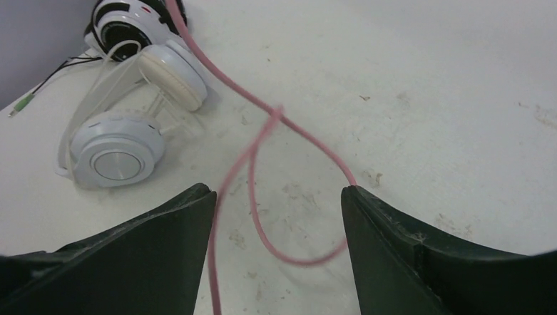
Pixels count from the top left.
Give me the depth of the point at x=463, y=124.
About 0.28 m.
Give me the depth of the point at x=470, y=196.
About 0.25 m.
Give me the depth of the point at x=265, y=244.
About 0.27 m.
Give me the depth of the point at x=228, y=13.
About 0.48 m.
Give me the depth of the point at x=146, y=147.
About 0.31 m.
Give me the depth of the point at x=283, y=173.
About 0.30 m.
